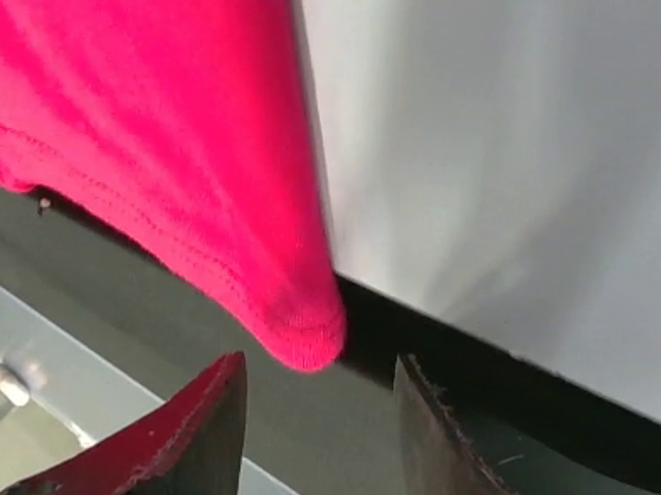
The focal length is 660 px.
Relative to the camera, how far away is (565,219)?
10.5 cm

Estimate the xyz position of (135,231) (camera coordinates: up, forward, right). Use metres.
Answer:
(0.004, 0.177, -0.051)

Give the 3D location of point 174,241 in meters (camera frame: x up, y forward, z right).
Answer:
(0.001, 0.169, -0.039)

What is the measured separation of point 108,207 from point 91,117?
0.03 m

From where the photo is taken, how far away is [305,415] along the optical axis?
20.3cm

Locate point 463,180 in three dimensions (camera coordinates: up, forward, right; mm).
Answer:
(11, 114, 22)

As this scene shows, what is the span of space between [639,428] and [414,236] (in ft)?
0.18

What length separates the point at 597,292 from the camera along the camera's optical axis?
110mm

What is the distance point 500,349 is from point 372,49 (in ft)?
0.21

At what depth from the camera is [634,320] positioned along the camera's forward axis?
0.11 metres

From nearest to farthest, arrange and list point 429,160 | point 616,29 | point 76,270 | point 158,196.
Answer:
point 616,29 → point 429,160 → point 158,196 → point 76,270

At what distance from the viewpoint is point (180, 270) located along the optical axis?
6.86 inches

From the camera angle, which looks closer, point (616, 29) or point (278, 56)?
point (616, 29)

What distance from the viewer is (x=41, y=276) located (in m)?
0.29

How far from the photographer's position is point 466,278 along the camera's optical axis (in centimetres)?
12.8

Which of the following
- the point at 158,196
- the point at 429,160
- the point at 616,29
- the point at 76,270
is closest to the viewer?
the point at 616,29

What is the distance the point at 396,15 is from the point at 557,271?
0.158ft

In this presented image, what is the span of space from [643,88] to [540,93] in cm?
1.4

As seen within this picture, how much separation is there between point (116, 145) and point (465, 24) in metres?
0.09

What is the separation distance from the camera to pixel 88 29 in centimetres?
13.8

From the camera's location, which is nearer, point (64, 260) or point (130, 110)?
point (130, 110)

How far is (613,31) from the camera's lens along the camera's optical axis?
0.08 m

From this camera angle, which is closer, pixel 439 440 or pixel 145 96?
pixel 439 440
